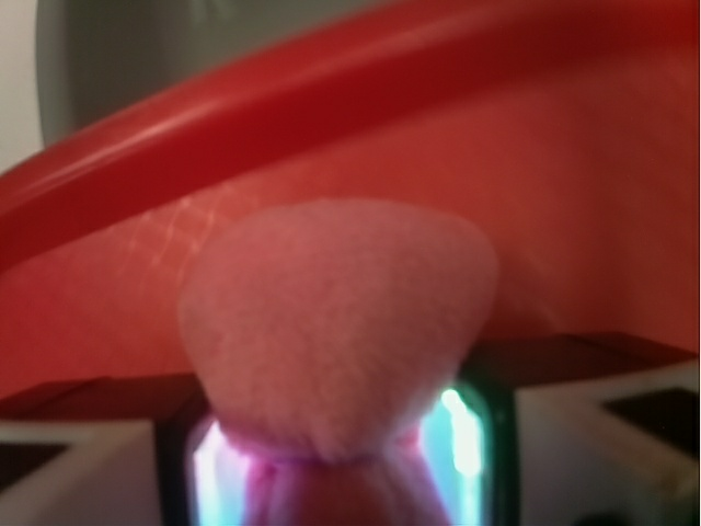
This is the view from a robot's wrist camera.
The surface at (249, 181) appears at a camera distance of eighty-five millimetres.
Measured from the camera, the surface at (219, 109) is seventy-one millimetres away.
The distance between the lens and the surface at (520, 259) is seventy-three millimetres.
